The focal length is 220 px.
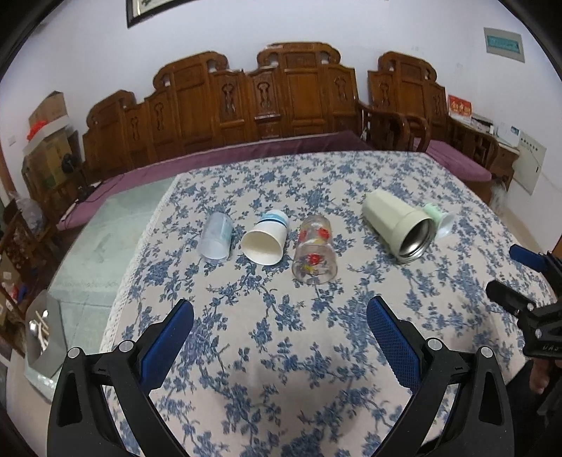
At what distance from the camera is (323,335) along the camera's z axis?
0.262 m

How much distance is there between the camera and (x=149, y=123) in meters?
1.117

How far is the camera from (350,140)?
1.090 m

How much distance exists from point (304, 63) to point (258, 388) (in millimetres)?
1498

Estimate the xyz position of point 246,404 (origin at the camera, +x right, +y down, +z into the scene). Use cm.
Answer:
(-4.1, 19.8, 20.0)

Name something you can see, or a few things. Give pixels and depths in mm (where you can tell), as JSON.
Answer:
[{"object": "white paper cup", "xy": [264, 242], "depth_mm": 339}, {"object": "clear plastic cup", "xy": [216, 238]}, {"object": "floral tablecloth", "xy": [267, 337], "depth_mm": 268}, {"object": "carved wooden bench", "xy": [281, 102], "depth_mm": 1133}, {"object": "pale green steel-lined cup", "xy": [399, 224], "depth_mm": 302}, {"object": "small green-and-white yogurt cup", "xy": [440, 220], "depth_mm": 336}]

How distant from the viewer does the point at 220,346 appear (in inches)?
10.25

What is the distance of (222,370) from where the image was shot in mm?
233

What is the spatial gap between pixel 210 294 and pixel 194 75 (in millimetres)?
1373

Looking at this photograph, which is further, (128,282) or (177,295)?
(128,282)

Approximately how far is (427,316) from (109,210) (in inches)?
37.45

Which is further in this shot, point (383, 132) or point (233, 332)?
point (383, 132)

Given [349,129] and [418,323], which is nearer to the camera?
[418,323]

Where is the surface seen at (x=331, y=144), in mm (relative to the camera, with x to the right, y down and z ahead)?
(272, -504, 1056)

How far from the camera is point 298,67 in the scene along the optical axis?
3.345ft

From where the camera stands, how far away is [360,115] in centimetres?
113.2

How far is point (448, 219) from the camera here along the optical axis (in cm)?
34.6

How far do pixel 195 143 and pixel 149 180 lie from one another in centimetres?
40.3
